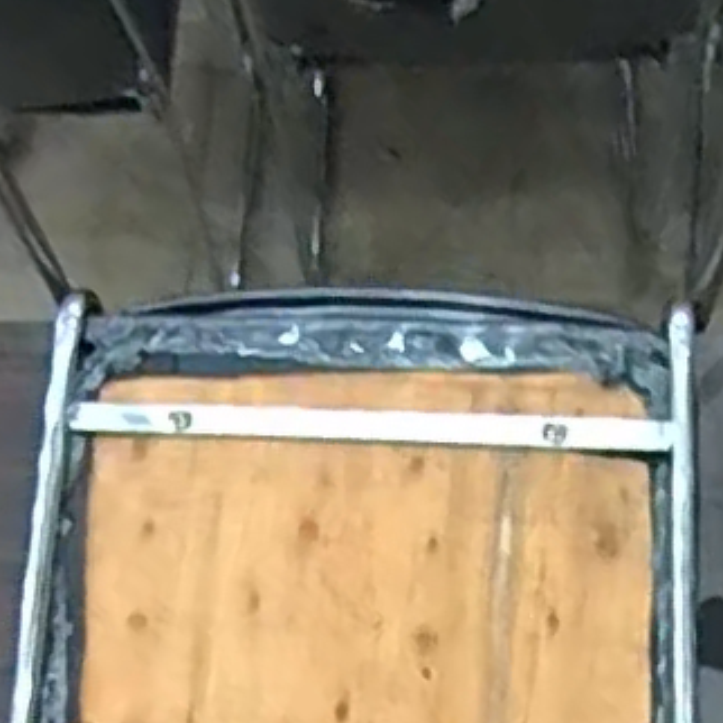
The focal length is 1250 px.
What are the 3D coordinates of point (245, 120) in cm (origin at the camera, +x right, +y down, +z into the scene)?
(-16.2, -33.6, 183.7)

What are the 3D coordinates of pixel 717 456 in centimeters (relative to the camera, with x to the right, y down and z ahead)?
(24.3, 6.5, 84.5)

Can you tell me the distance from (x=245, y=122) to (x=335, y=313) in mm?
1019

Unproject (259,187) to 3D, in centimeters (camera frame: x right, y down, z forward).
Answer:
(-14.2, -24.1, 181.7)

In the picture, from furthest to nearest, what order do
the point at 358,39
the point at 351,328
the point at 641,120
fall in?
the point at 641,120 → the point at 358,39 → the point at 351,328

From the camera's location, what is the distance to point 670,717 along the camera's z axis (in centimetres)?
73.9

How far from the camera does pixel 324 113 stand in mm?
1818

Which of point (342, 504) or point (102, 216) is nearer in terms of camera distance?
point (342, 504)

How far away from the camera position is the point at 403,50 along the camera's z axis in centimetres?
135.8

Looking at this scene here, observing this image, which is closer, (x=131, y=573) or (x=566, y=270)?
(x=131, y=573)

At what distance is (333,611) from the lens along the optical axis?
78.1cm

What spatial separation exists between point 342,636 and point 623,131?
118.6 cm

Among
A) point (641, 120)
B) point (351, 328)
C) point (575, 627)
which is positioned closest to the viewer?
point (575, 627)

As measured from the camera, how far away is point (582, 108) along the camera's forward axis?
70.40 inches

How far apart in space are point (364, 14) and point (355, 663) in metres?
0.74

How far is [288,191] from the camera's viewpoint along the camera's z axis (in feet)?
6.03

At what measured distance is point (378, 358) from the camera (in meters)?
0.84

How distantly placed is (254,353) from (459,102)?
1107 millimetres

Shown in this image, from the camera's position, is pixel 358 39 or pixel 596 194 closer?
pixel 358 39

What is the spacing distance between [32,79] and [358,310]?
2.025ft

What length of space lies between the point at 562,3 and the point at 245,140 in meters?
0.48

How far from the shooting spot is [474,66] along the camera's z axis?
6.079ft

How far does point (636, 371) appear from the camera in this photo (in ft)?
2.70
